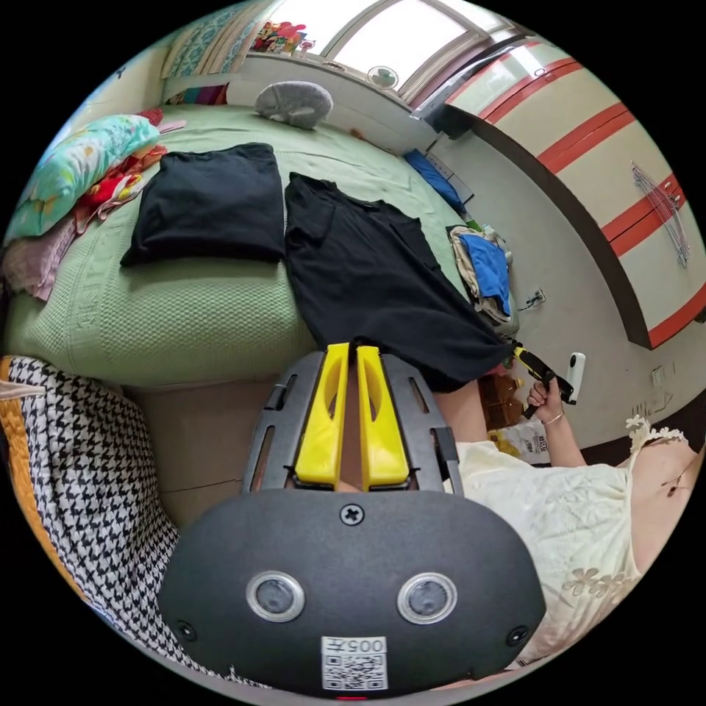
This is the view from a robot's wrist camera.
the depth at the surface at <207, 470>?
53.4 centimeters
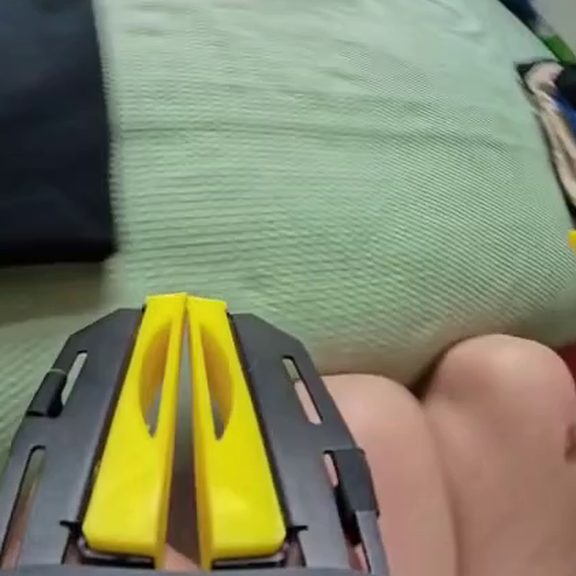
the depth at the surface at <261, 101>?
38.1 centimeters
